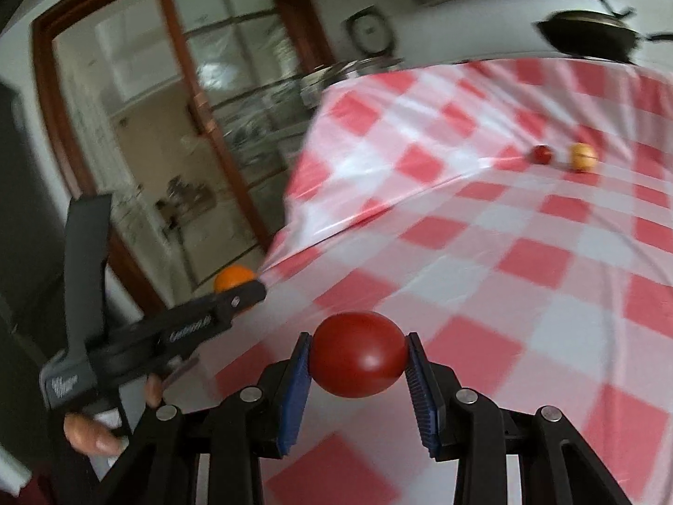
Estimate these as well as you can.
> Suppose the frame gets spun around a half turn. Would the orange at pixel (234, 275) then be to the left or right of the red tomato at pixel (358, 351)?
right
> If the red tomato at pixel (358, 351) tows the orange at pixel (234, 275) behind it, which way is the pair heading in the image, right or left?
right
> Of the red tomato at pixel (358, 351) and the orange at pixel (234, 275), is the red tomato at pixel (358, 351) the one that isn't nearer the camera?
no
